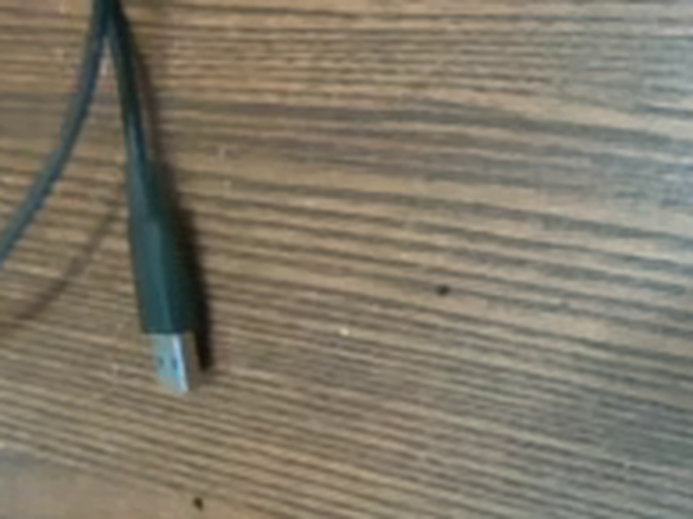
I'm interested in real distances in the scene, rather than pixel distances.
- distance from the spot at pixel (506, 478) to the spot at pixel (101, 343): 10.4cm
- nearest pick (the spot at pixel (470, 165), the spot at pixel (58, 279)): The spot at pixel (470, 165)
- farther one between the spot at pixel (321, 111) and the spot at pixel (101, 343): The spot at pixel (101, 343)
- spatial distance the spot at pixel (623, 417) to the spot at pixel (58, 279): 13.8cm
- true distance the spot at pixel (470, 165) to the spot at pixel (321, 111): 3.4cm
- the spot at pixel (506, 478) depth (from camera): 22.0cm
- camera-to-spot at pixel (623, 417) distance: 20.6cm
- depth reading for the spot at pixel (467, 207): 21.7cm
